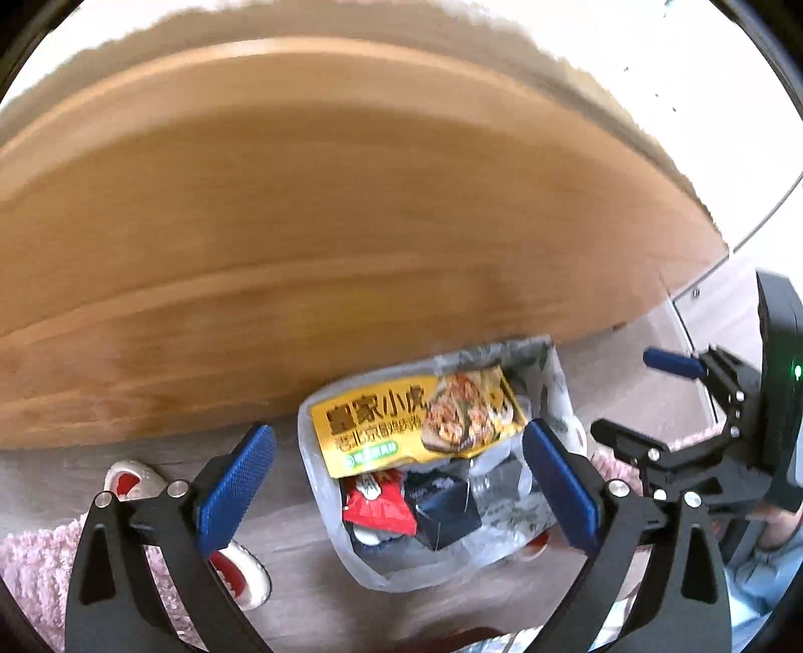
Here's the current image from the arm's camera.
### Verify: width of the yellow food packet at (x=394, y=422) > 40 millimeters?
yes

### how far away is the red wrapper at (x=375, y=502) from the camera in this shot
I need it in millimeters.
236 millimeters

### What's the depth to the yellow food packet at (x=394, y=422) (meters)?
0.236 meters

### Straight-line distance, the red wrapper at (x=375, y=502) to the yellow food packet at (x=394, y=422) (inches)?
2.9 inches

